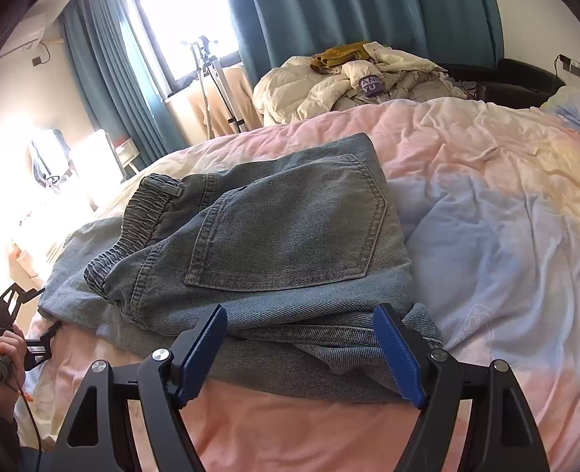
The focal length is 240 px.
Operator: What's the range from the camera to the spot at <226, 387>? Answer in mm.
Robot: Roughly 152 mm.
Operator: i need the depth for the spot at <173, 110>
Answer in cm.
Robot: Roughly 137.2 cm.
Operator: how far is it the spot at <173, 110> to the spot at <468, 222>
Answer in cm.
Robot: Roughly 178.3 cm.
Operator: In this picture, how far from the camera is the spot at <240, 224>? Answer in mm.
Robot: Roughly 203 mm.
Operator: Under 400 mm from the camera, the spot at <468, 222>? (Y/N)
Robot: Y.
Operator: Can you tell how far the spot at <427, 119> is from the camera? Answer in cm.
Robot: Roughly 33.6 cm.
